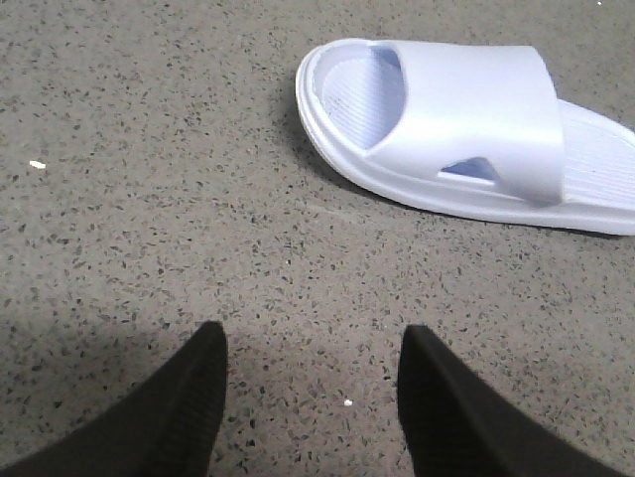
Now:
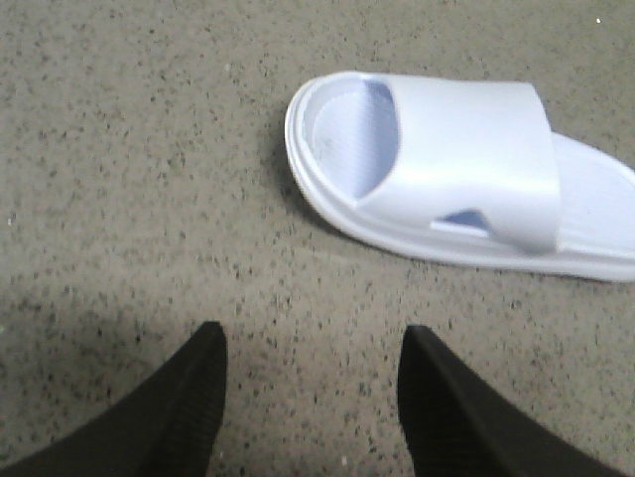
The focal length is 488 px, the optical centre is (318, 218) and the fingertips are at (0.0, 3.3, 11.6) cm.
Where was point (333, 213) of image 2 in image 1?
[344, 163]
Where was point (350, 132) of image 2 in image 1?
[359, 94]
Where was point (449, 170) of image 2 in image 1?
[455, 120]
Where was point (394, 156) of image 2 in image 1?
[402, 109]
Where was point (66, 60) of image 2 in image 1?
[87, 29]
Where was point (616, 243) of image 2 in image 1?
[622, 197]
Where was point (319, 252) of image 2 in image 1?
[331, 204]
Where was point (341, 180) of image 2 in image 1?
[351, 133]
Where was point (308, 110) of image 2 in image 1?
[318, 69]
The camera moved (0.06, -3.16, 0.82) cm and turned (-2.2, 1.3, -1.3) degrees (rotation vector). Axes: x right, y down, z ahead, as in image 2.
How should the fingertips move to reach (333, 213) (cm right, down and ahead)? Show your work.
In image 1: (344, 163)
Lens distortion: small
Corrected for the turn = (344, 163) rotated by (2.2, -1.3, 1.3) degrees = (334, 144)
Parallax in y = 144 - 213 = -69 px
Pixels from centre = 144 - 218 = -74 px
Depth = (focal length × move down - pixels from centre × move ahead) / parallax = (488 × (-3.16) - (-74) × 0.82) / (-69) = (-1542.08 - (-60.68)) / (-69) = -1481.4 / (-69) = 21.5 cm
Right of the camera = (x - centre x) × depth / focal length = (333 - 318) × 21.5 / 488 = 0.7 cm
Down from the camera = (y - centre y) × depth / focal length = (213 - 218) × 21.5 / 488 = -0.2 cm
Offset = (right, down, depth) - fingertips = (0.7, -0.2, 21.5) - (0.0, 3.3, 11.6) = (0.7, -3.5, 9.9) cm
Between the fingers? no
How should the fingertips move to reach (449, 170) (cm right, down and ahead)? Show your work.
In image 1: (455, 120)
Lens distortion: small
Corrected for the turn = (455, 120) rotated by (2.2, -1.3, 1.3) degrees = (447, 104)
Parallax in y = 104 - 170 = -66 px
Pixels from centre = 104 - 218 = -114 px
Depth = (focal length × move down - pixels from centre × move ahead) / parallax = (488 × (-3.16) - (-114) × 0.82) / (-66) = (-1542.08 - (-93.48)) / (-66) = -1448.6 / (-66) = 21.9 cm
Right of the camera = (x - centre x) × depth / focal length = (449 - 318) × 21.9 / 488 = 5.9 cm
Down from the camera = (y - centre y) × depth / focal length = (170 - 218) × 21.9 / 488 = -2.2 cm
Offset = (right, down, depth) - fingertips = (5.9, -2.2, 21.9) - (0.0, 3.3, 11.6) = (5.9, -5.5, 10.3) cm
Between the fingers? no
